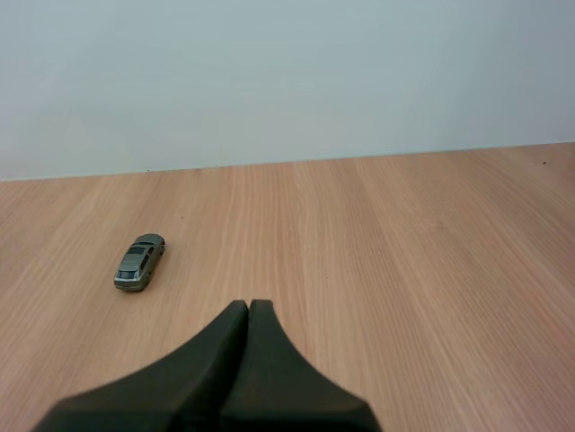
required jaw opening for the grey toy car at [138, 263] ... 2.8 cm.
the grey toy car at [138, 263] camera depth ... 29.9 cm.
